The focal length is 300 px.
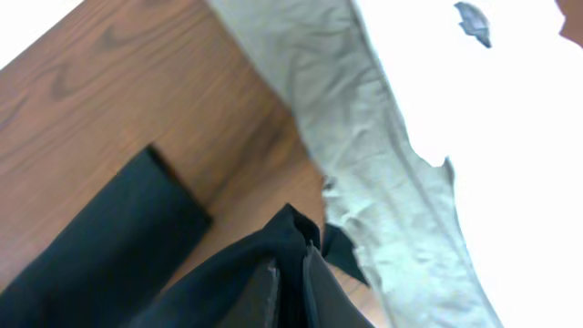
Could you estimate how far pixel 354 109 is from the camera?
0.276 meters

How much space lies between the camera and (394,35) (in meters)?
0.257

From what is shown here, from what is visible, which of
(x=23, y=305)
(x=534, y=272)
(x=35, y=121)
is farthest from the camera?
(x=35, y=121)

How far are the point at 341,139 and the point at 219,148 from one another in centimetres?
13.6

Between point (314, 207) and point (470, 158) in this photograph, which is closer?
point (470, 158)

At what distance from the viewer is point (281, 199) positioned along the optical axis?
0.308m

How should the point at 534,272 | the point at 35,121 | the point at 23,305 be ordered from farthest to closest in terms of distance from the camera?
1. the point at 35,121
2. the point at 23,305
3. the point at 534,272

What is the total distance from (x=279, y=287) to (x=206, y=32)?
353 mm

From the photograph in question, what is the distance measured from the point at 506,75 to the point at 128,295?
0.429 m

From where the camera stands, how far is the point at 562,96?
247 millimetres

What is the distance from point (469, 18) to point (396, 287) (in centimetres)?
24.6

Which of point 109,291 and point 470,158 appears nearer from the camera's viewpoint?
point 470,158

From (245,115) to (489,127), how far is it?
0.764 ft

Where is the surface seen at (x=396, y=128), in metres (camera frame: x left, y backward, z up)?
(-0.095, -0.261, 0.031)

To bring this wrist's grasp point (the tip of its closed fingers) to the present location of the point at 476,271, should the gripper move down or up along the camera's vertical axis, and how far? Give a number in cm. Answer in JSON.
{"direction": "down", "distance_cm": 5.4}

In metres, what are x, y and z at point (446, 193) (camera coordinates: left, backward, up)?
(-0.133, -0.248, -0.026)

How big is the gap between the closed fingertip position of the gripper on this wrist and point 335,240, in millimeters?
201

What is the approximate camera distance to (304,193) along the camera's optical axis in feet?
1.001

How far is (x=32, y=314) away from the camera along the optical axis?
33.8 centimetres

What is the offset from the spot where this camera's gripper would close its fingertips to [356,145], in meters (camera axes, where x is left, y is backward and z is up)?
(-0.062, -0.177, 0.051)

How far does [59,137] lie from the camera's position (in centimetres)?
37.0

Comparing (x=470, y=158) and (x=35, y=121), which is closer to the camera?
(x=470, y=158)

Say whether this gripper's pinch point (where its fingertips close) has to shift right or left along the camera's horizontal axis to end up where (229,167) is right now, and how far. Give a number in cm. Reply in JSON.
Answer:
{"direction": "left", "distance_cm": 6.5}

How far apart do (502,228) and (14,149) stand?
21.71 inches

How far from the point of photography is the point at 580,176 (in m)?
0.239

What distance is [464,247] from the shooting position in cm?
24.2

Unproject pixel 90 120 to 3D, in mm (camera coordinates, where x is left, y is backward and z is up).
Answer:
(247, -366, 52)
